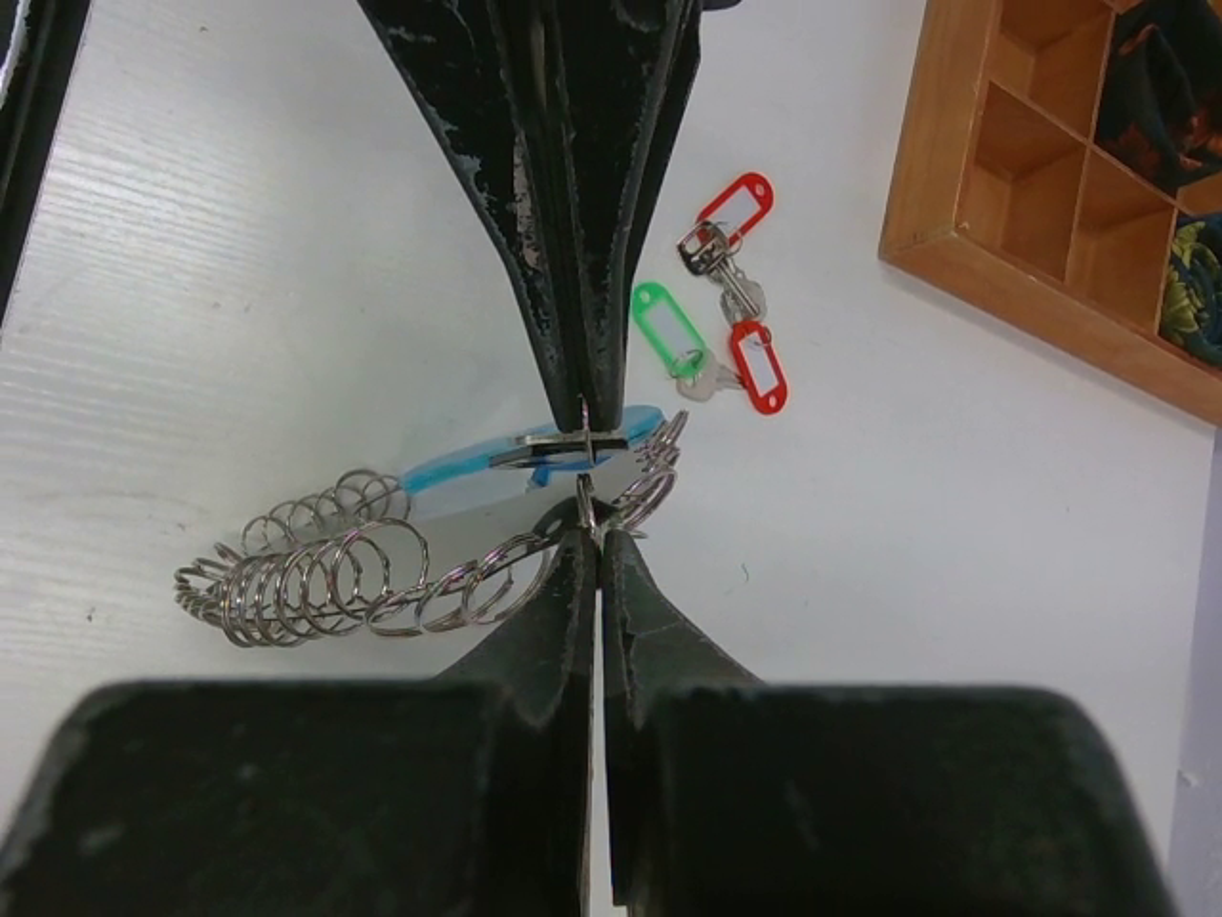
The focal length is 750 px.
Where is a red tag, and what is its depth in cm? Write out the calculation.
Pixel: (753, 352)
Endpoints: (744, 322), (773, 413)
Size in pixels = √((773 − 744)² + (413 − 322)²) = 96 px
Actual size ≈ 4.7 cm
Depth = focal length × actual size / size in pixels = 750 × 4.7 / 96 = 36.7 cm
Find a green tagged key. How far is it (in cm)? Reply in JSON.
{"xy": [669, 329], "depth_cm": 34.4}
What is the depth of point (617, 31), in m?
0.09
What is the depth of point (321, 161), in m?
0.28
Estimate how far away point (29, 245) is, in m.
0.24
